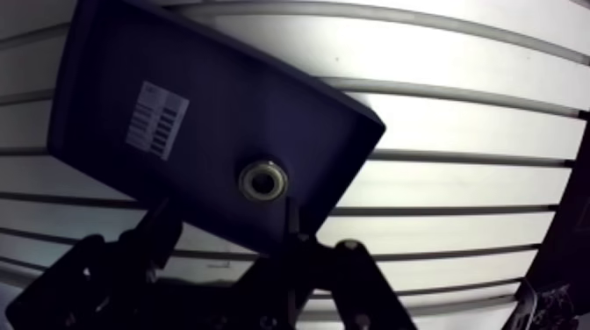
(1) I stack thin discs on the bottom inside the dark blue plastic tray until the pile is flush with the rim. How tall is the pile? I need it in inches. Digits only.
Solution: 1.0
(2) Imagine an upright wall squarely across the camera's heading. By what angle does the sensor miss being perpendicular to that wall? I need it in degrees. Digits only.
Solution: 26
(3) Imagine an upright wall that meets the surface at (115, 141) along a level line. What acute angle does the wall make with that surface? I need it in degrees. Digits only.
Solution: 88
